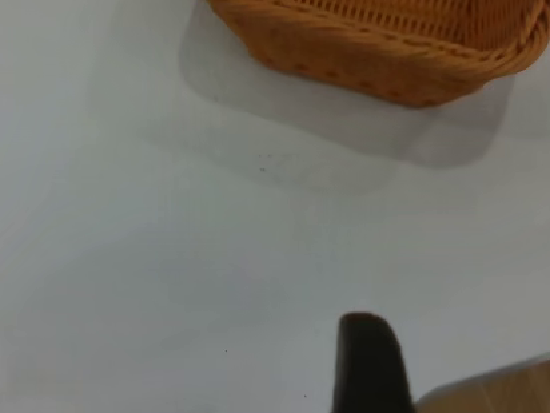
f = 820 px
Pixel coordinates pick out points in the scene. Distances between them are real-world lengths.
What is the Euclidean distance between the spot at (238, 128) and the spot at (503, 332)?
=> 7.5 inches
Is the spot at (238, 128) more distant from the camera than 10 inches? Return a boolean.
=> true
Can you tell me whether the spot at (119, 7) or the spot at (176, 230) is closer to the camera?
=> the spot at (176, 230)
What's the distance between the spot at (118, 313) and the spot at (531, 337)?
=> 8.7 inches
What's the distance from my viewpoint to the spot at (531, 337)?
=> 17.4 inches
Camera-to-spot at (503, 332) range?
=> 17.4 inches
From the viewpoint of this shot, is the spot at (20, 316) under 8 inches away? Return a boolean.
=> false
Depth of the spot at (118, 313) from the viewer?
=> 17.4 inches
